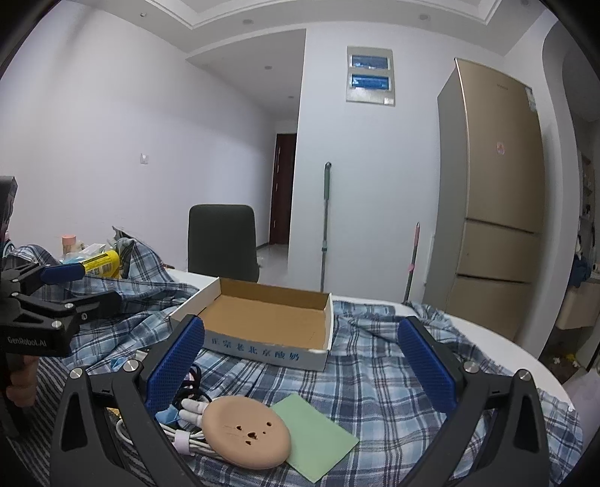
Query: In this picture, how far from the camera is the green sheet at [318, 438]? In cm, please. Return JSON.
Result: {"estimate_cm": 17}
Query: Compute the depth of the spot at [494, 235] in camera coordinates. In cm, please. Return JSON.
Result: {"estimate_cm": 75}
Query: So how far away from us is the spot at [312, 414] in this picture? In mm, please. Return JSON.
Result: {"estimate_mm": 201}
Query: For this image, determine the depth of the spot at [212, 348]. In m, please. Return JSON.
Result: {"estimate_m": 0.30}
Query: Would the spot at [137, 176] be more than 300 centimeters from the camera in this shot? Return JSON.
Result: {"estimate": false}
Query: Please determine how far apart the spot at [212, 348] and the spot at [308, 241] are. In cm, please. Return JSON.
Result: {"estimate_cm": 126}
